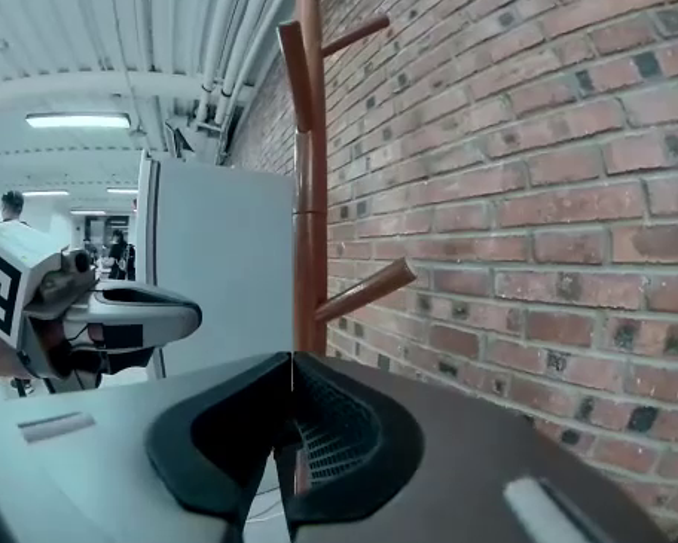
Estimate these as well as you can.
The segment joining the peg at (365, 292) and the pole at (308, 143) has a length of 5.4 inches.
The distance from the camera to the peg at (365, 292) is 6.6 inches.
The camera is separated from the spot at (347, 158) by 25.3 inches.
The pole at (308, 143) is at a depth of 7.1 inches.
